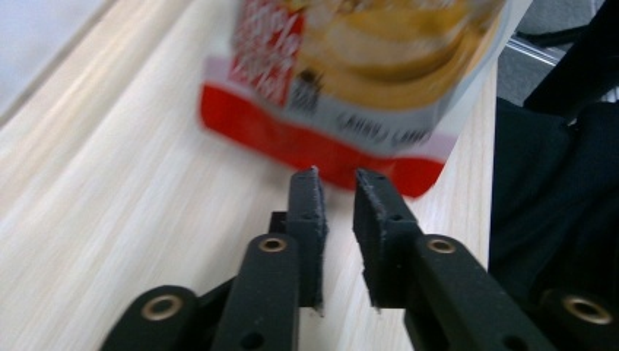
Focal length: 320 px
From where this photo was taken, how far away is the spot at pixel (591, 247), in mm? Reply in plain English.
The camera is separated from the spot at pixel (591, 247) by 213 millimetres.

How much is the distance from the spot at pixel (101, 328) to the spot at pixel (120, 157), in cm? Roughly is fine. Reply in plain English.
The direct distance between the spot at pixel (101, 328) and the spot at pixel (120, 157) works out to 6 centimetres.

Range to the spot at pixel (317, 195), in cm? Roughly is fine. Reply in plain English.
In camera coordinates, the spot at pixel (317, 195) has a depth of 9 centimetres.

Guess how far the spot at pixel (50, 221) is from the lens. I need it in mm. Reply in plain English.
The camera sees the spot at pixel (50, 221) at a depth of 115 millimetres.

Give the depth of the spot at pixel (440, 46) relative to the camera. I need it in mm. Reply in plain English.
The spot at pixel (440, 46) is at a depth of 99 millimetres.

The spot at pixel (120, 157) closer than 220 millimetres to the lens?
Yes

